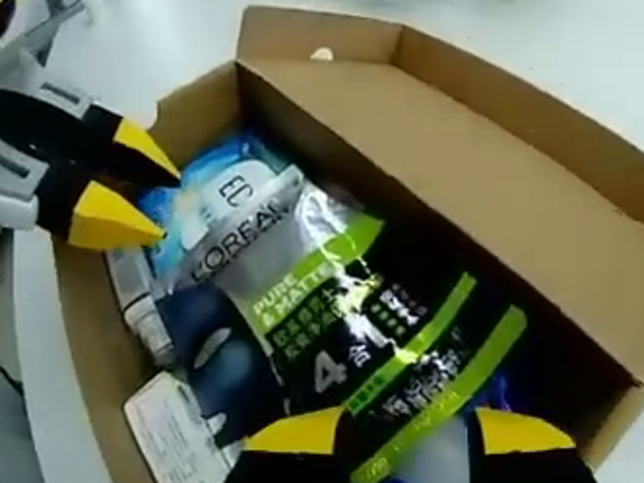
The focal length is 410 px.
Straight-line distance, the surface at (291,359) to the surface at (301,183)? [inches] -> About 4.0 in apart.
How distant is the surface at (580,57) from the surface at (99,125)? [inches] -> Around 17.6 in, point to point.
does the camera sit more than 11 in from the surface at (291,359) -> No.
